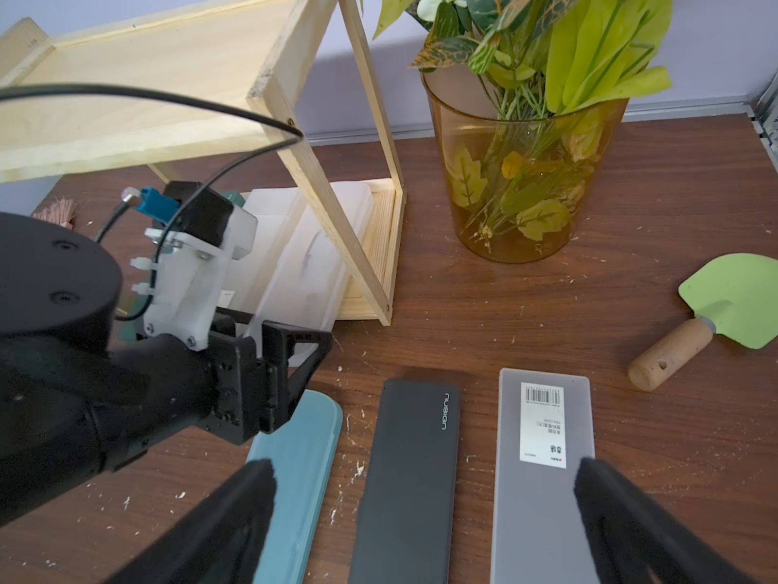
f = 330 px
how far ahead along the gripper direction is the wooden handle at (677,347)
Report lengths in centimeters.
approximately 15.6 centimeters
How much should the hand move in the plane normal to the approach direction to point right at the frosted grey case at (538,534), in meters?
right: 0.088 meters, then down: 0.151 meters
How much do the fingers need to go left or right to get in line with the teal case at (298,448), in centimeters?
left: 10.1 centimeters
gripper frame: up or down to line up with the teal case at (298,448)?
down
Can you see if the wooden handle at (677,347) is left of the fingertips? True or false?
false
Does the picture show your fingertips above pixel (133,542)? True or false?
true
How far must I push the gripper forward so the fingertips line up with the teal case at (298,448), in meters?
approximately 0.140 meters
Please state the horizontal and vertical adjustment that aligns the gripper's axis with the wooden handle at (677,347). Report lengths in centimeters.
right: 21.4 centimeters, then down: 6.6 centimeters
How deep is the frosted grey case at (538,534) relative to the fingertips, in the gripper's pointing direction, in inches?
approximately 2.8 inches
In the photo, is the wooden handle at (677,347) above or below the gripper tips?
above
